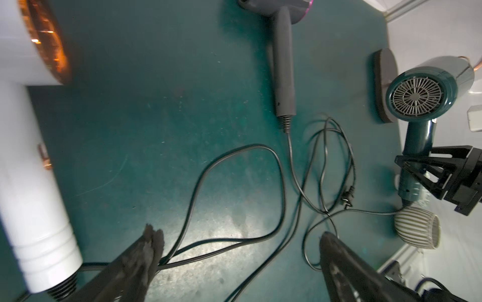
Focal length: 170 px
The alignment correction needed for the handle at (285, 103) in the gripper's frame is 0.079 m to the right and 0.019 m up.
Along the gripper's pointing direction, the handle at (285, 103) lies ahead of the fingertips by 0.221 m.
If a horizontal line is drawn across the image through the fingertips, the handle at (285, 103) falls above it.
